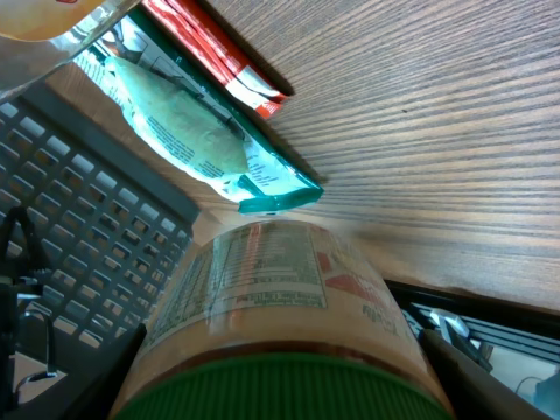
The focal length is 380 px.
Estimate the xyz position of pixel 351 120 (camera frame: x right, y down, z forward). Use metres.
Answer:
(0.041, -0.051, 0.217)

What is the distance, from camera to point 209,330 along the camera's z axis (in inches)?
2.68

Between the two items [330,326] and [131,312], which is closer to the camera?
[330,326]

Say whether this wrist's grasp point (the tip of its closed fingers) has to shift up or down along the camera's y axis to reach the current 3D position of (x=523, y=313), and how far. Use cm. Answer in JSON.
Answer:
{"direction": "down", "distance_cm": 4.8}

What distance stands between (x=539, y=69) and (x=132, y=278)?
51.3 cm

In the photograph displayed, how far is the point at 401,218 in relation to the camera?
283 millimetres

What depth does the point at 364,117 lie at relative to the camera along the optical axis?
0.209 m

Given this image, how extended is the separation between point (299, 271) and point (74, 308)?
491 millimetres

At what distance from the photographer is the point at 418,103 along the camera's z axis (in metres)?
0.179

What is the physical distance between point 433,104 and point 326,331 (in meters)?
0.145

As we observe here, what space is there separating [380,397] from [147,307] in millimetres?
528

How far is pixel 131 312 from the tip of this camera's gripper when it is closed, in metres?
0.484

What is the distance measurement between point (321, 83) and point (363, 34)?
0.145 ft

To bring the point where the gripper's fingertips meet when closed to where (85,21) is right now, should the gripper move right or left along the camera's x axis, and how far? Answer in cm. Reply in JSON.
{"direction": "left", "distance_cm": 4.9}

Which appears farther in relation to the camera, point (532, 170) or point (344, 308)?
point (532, 170)

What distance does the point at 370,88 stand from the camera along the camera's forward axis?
188 millimetres

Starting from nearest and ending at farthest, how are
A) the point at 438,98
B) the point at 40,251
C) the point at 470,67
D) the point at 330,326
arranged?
1. the point at 330,326
2. the point at 470,67
3. the point at 438,98
4. the point at 40,251

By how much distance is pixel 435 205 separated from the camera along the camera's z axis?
24.3 cm

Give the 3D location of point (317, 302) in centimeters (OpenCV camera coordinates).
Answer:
(0.7, 1.8, 7.2)

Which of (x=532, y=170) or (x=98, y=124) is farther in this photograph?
(x=98, y=124)

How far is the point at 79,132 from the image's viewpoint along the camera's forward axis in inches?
19.81

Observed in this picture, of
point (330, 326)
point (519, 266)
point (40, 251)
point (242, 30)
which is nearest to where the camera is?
point (330, 326)

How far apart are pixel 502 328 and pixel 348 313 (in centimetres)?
31.1

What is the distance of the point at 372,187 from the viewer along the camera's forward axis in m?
0.266

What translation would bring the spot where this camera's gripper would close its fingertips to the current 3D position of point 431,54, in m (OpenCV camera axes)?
(0.061, -0.098, 0.058)

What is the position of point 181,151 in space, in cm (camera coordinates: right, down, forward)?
(-6.9, -4.1, 26.6)

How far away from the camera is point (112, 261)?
0.512 meters
